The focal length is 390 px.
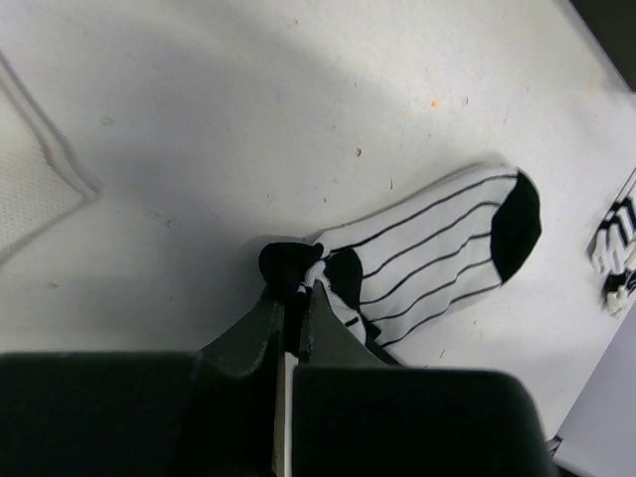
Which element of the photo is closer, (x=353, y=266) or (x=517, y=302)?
(x=353, y=266)

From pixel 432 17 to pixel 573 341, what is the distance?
1.427 ft

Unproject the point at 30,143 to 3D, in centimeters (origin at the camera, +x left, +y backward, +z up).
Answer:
(6.5, -8.8, 2.2)

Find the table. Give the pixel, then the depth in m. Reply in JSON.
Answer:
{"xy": [199, 119], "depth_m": 0.113}

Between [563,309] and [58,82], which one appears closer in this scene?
[58,82]

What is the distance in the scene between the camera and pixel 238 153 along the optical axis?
125 millimetres

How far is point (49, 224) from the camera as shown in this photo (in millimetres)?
102

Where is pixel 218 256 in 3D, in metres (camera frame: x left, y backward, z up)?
(0.034, -0.135, -0.005)

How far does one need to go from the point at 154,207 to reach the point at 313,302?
2.18 inches

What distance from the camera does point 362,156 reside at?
0.506 feet

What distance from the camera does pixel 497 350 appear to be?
0.317m

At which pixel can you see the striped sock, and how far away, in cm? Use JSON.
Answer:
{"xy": [437, 248], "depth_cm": 20.0}

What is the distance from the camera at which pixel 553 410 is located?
0.522 metres

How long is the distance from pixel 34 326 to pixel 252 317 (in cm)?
6.4

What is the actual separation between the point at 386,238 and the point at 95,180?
0.386ft

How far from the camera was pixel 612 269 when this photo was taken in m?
0.384

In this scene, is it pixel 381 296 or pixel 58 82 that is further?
pixel 381 296

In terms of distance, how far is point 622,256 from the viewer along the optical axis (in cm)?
36.6

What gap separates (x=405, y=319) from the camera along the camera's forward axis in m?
0.208
